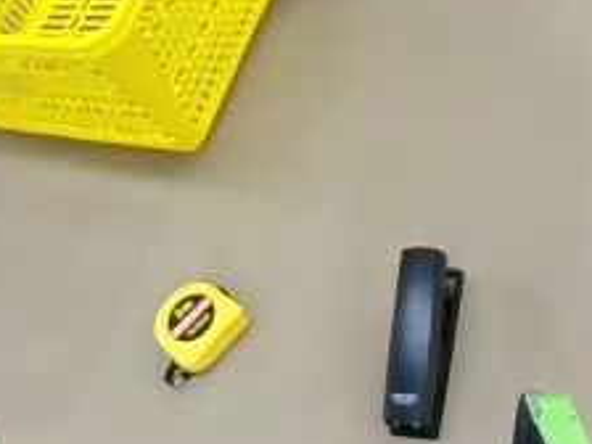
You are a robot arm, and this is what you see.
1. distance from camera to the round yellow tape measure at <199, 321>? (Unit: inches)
26.7 inches.
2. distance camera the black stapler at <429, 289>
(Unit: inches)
23.1 inches.
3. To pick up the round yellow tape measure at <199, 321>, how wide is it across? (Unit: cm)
5.9 centimeters.
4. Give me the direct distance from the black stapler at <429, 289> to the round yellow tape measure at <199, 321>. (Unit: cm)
17.7 centimeters.
